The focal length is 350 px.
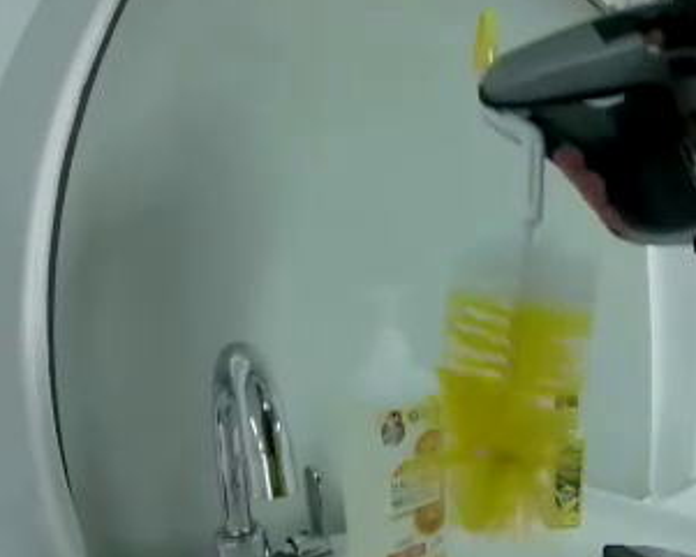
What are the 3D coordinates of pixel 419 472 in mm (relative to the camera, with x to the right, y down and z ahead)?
(59, 174, 276)

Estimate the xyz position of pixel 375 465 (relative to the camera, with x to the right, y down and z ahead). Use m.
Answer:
(0.018, 0.155, 0.264)

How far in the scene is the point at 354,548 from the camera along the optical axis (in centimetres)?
26.6

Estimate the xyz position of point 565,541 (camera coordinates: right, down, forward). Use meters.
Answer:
(0.268, 0.328, 0.297)

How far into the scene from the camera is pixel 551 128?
0.504ft

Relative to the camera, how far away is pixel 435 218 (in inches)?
25.04

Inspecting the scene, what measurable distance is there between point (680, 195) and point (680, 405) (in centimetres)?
125.1

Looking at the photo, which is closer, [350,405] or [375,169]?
[350,405]

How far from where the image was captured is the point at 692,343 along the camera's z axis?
31.68 inches

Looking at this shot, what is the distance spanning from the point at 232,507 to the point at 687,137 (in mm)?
368

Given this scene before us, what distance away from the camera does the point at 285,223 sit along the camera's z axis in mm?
537

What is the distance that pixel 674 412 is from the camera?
0.80 m

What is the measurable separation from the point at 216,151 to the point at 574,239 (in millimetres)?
802

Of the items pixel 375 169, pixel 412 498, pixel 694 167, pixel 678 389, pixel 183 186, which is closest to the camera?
pixel 694 167

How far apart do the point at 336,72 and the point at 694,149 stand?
2.035 feet

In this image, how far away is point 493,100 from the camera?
156 millimetres

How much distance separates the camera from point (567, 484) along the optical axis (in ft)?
1.11

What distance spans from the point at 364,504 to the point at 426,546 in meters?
0.08

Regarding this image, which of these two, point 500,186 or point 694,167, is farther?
point 500,186

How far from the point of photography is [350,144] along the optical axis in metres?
0.60

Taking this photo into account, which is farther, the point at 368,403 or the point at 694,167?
the point at 368,403

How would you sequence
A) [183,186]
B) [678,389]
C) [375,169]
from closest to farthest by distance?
1. [183,186]
2. [375,169]
3. [678,389]

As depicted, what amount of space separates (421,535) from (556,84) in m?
0.35
